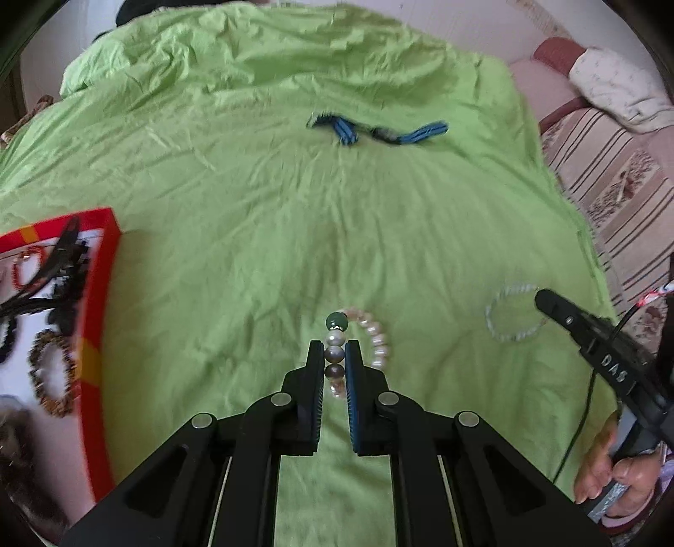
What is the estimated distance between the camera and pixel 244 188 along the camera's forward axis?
8.53 inches

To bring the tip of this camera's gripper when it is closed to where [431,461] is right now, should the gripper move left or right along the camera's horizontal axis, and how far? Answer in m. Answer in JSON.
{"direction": "right", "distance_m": 0.025}

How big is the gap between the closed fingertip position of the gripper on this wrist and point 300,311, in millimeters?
51

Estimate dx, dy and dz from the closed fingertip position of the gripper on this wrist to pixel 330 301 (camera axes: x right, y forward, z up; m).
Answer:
(-0.004, 0.054, 0.021)

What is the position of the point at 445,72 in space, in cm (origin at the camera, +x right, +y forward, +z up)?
(21.6, 34.7, 40.9)

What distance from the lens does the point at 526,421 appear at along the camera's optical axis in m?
0.159

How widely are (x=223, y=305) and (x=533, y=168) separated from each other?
0.618 meters

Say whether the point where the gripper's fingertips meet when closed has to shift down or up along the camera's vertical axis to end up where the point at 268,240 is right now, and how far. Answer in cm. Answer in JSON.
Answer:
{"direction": "up", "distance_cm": 6.7}

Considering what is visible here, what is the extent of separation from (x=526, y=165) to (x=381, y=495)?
587mm

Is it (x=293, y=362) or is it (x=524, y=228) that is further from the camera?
(x=524, y=228)

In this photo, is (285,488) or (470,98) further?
(470,98)

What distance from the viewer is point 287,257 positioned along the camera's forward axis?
0.190m

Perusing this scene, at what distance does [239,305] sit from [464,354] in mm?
178

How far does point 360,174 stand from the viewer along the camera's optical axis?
0.268 metres

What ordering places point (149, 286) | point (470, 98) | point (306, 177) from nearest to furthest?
1. point (149, 286)
2. point (306, 177)
3. point (470, 98)

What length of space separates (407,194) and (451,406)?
224 mm

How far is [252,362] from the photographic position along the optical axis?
0.485 ft

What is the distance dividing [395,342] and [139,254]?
0.688 ft

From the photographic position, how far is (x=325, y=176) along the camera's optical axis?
0.822 feet

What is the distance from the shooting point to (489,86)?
1.095 feet

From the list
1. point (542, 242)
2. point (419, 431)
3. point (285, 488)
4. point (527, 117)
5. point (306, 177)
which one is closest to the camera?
point (419, 431)

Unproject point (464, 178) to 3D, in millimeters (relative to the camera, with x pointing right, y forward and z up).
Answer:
(191, 328, 153)

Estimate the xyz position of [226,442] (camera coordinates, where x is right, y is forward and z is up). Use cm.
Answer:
(-3.3, 6.3, -4.9)

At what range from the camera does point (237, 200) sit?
0.681 feet

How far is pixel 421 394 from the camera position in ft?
0.537

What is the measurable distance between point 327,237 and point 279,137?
0.160 metres
